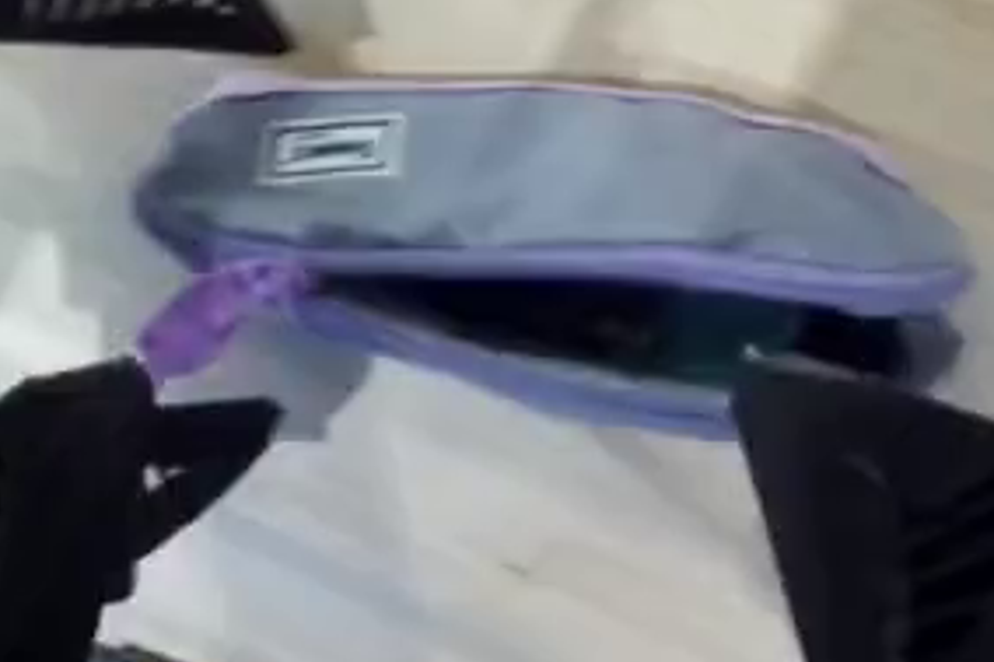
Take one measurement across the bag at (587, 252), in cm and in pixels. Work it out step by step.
True size ≈ 20.6 cm
Endpoints: (134, 203), (955, 292)
Size in the image = sqrt((955 - 134)^2 + (292 - 203)^2) = 826 px
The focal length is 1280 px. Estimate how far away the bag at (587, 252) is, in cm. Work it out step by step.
Distance = focal length * true size / size in the image = 1280 * 20.6 / 826 = 31.9 cm
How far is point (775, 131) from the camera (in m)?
0.331
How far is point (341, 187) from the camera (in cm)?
32.9
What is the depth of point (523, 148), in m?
0.324
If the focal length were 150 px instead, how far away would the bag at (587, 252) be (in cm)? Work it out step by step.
Distance = focal length * true size / size in the image = 150 * 20.6 / 826 = 3.7 cm
